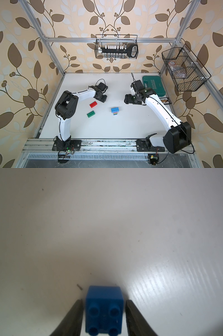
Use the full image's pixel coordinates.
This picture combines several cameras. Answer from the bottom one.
Which is more close to camera, point (91, 306) or point (186, 267)? Format: JSON
Answer:
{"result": "point (91, 306)"}
Distance, point (186, 267) to the dark blue brick @ (104, 310)? In cm, please. Roughly is fine. Format: JSON
Answer:
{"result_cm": 8}
What is the distance between the camera and the dark blue brick @ (104, 310)? In cm, please. Roughly is fine. Format: JSON
Answer:
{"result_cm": 8}
Distance from point (112, 204) to point (158, 286)? In cm, please. Roughly is fine. Format: JSON
Answer:
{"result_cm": 8}
